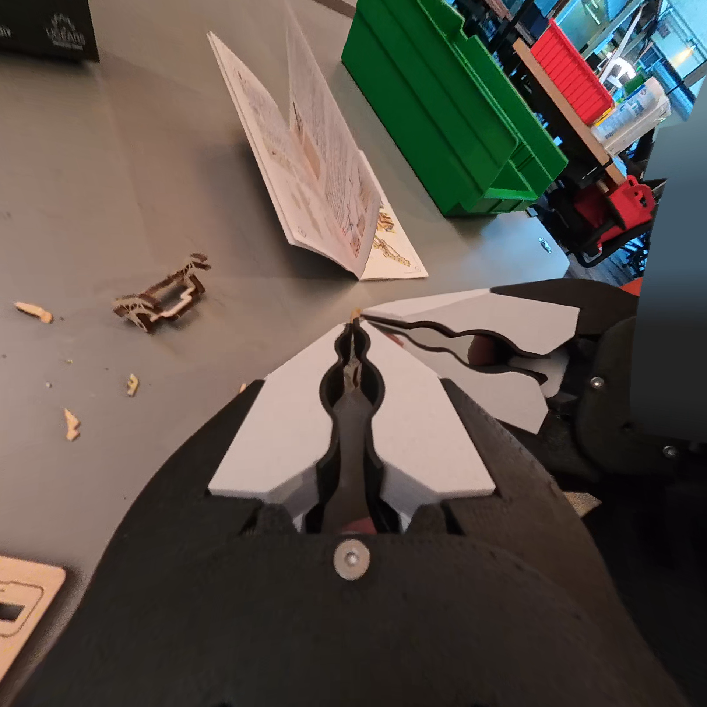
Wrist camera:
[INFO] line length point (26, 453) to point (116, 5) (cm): 31.7
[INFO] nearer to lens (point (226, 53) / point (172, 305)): point (172, 305)
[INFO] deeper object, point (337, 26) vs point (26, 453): point (337, 26)
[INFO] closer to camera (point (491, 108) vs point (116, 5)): point (116, 5)
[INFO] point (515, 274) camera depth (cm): 42.0
